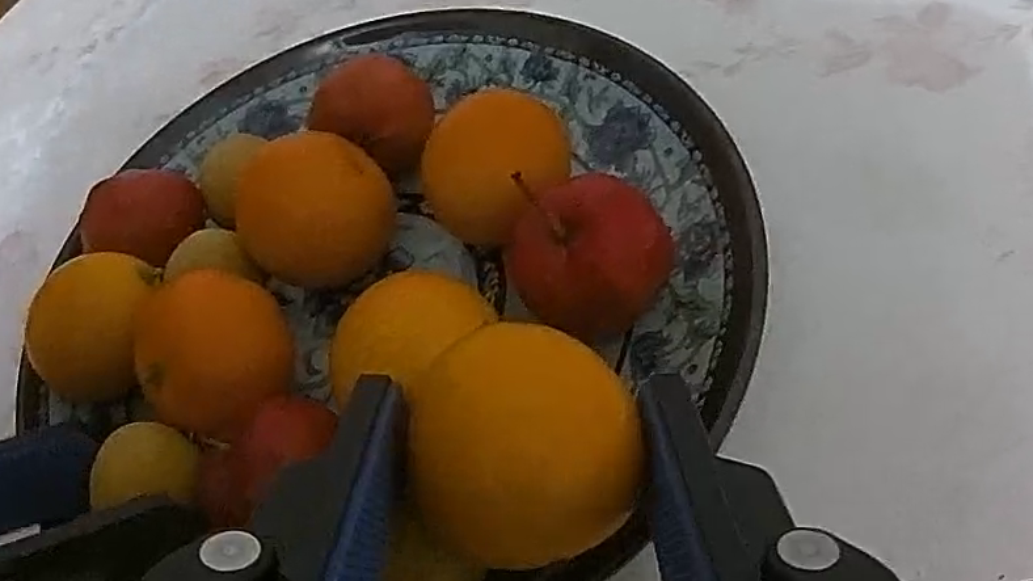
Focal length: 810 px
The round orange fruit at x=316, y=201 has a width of 3.5 cm.
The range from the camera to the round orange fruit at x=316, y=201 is 16.7 cm.
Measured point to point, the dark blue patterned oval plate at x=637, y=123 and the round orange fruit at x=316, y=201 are 7.6 cm apart.
